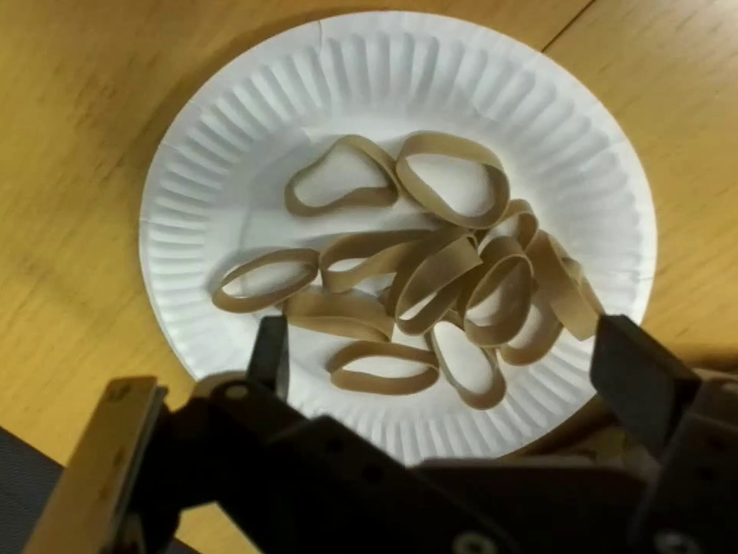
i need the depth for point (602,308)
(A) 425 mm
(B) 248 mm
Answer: (B) 248 mm
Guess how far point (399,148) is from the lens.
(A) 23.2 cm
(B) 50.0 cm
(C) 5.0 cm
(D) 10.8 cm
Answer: (A) 23.2 cm
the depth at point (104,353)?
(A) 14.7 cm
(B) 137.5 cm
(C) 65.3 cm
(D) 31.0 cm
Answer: (D) 31.0 cm
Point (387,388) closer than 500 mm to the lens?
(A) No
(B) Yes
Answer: (B) Yes
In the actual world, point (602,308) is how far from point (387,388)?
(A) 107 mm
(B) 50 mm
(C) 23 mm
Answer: (A) 107 mm
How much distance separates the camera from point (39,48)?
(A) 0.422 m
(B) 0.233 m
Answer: (B) 0.233 m
